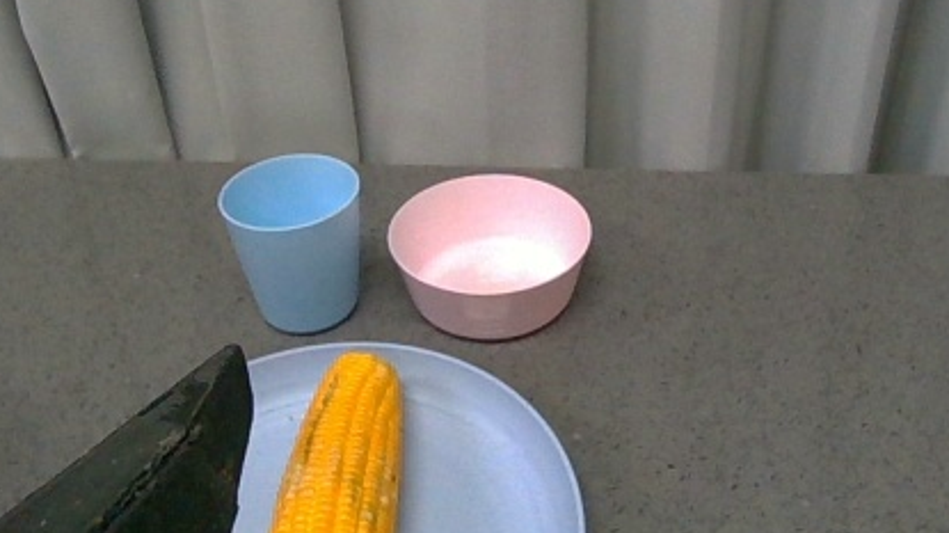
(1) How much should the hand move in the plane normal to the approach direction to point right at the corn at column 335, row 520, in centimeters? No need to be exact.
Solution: The gripper should go 9 cm left and 23 cm down.
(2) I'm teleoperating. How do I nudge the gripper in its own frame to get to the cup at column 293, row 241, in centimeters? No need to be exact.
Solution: The hand-frame displacement from the fingertips to the cup at column 293, row 241 is 14 cm left, 21 cm down and 32 cm forward.
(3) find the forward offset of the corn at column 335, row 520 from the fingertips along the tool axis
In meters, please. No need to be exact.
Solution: Something like 0.16 m.
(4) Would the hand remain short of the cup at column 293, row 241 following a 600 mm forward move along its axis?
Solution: no
